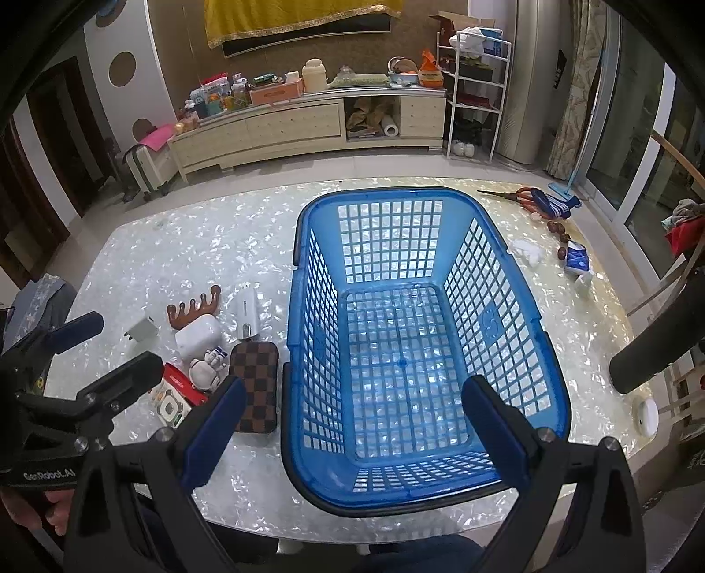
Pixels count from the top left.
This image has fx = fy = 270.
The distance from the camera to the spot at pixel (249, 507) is 21.0cm.
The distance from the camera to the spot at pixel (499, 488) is 11.2cm.
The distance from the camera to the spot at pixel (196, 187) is 148.2cm.
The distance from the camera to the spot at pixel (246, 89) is 109.1cm.
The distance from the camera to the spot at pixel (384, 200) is 27.1cm.
